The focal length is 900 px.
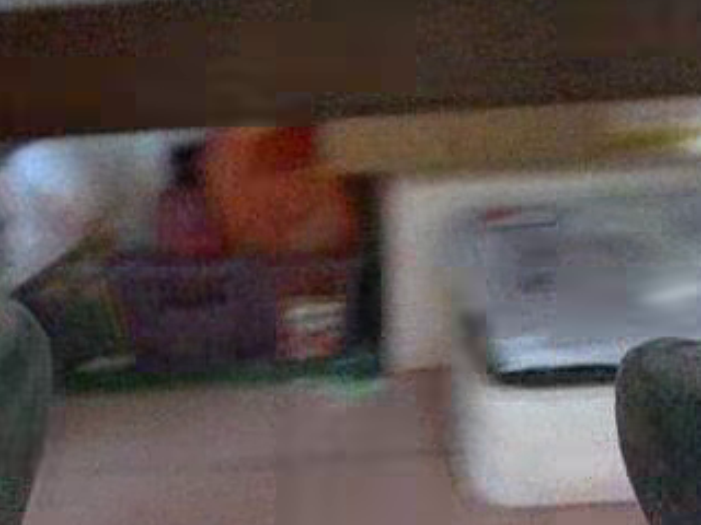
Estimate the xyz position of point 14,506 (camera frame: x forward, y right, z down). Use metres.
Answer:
(0.086, -0.034, 0.025)

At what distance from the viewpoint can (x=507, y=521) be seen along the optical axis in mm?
970

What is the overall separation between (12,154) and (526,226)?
57.7cm

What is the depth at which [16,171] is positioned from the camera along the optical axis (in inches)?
38.82

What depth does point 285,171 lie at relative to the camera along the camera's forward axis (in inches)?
39.29

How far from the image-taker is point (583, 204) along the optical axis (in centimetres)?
98.7

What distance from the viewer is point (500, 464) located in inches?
36.37

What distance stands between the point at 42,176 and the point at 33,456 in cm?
97.2

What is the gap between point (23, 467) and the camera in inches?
3.50

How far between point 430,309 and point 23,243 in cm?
47.6

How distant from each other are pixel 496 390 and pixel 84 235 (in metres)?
0.493

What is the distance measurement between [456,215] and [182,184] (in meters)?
0.326

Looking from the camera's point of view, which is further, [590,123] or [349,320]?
[349,320]

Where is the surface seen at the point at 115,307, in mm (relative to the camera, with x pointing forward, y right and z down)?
(1048, -282, 55)

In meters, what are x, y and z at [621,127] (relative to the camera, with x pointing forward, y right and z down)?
(0.973, 0.284, -0.141)

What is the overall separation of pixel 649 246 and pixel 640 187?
95 millimetres

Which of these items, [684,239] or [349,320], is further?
[349,320]

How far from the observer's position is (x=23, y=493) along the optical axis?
9.0 centimetres

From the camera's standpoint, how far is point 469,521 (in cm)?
97.1

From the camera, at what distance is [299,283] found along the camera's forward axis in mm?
1047
